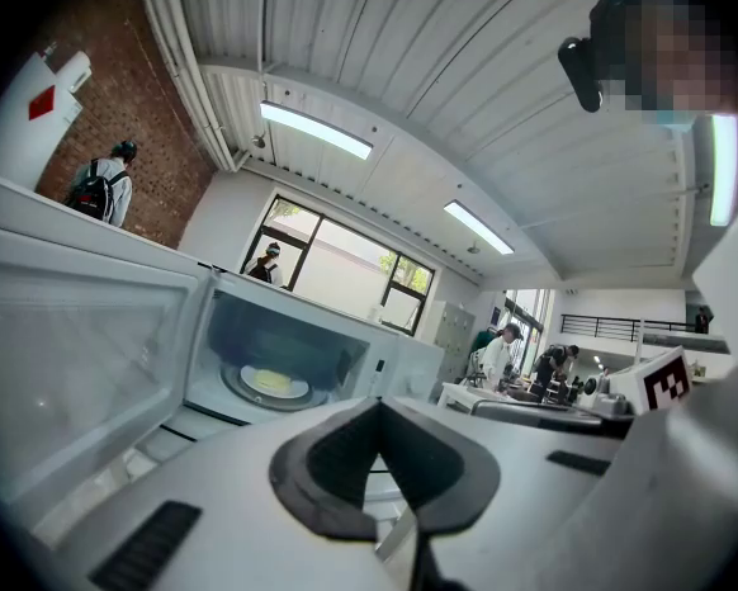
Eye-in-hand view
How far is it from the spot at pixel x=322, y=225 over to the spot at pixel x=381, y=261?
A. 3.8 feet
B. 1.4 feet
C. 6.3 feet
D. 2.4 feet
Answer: A
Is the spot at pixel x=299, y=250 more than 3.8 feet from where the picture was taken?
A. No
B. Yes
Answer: B
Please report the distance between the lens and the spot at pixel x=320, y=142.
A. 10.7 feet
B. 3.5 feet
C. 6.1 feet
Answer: C
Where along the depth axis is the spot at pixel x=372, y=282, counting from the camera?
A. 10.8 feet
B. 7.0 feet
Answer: A
